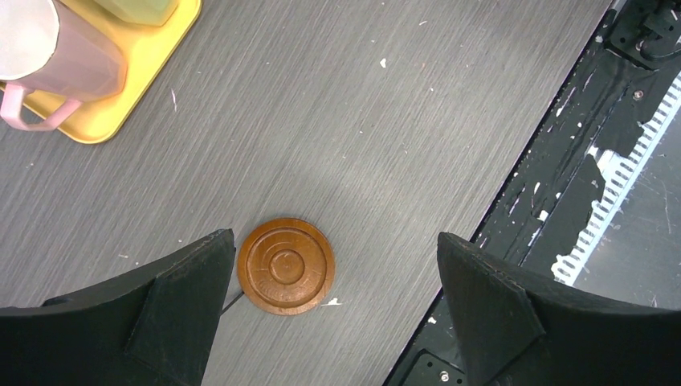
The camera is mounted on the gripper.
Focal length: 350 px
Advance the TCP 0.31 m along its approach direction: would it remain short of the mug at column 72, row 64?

No

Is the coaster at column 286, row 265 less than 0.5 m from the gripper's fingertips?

Yes

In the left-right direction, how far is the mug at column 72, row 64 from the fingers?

Left 0.231 m

